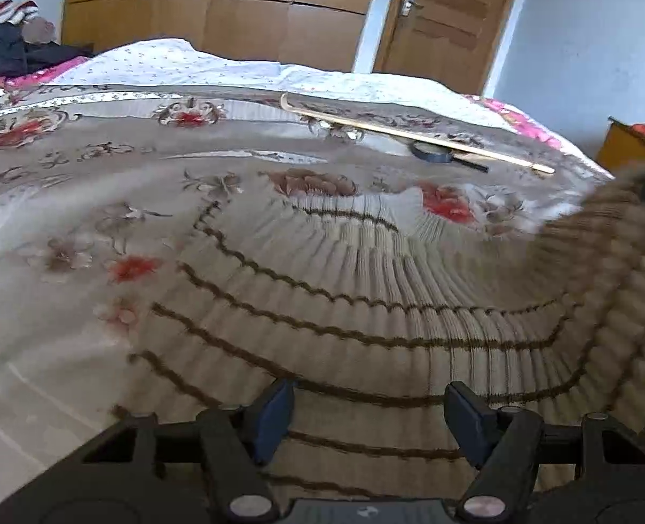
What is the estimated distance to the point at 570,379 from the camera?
166 mm

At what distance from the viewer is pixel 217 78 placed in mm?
779

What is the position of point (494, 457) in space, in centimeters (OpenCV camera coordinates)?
(3.4, 4.0, 6.8)

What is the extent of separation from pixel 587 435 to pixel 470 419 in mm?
37

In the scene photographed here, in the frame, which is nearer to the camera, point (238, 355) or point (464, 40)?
point (238, 355)

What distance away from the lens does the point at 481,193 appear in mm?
444

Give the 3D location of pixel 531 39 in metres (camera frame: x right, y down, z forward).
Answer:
(1.477, -1.708, 2.324)

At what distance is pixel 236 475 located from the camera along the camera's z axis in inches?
2.62

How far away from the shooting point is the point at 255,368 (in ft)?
0.567

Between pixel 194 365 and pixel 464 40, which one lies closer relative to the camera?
pixel 194 365

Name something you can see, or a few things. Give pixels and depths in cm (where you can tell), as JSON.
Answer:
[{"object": "dark magnifying glass", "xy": [436, 152]}, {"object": "door", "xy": [444, 0], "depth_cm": 232.6}, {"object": "cream ribbed knit sweater", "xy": [364, 310]}, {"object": "flowered bedspread", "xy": [44, 192], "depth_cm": 26.7}]

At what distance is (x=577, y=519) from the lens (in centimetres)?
4.4

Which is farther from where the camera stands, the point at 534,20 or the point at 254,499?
the point at 534,20

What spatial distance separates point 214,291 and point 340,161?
29.3 cm

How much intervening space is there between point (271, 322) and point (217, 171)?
0.202 metres

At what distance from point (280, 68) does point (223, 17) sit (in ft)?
3.927

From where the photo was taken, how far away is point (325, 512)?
2.20 inches

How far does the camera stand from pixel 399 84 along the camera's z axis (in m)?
0.986
